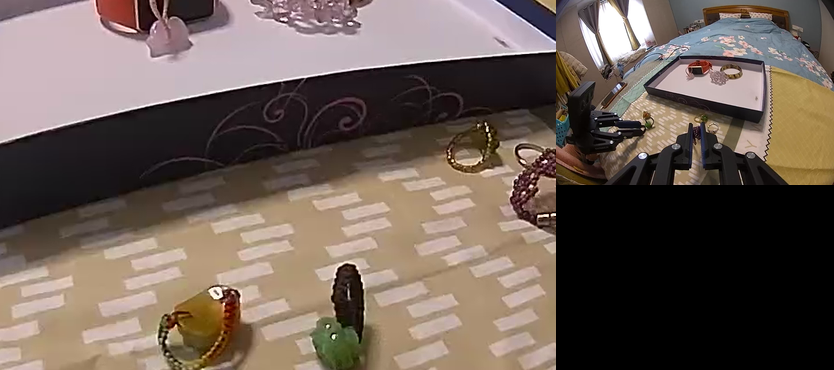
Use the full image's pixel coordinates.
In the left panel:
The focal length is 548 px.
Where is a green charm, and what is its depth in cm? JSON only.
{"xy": [338, 344], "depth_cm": 13.5}
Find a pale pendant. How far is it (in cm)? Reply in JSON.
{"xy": [167, 37], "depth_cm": 22.9}
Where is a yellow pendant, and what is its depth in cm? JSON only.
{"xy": [206, 327], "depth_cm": 13.5}
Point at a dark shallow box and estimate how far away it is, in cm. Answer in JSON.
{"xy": [227, 128], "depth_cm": 17.3}
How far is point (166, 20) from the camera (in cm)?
23.0
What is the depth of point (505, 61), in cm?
20.9
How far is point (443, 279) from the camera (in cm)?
16.7
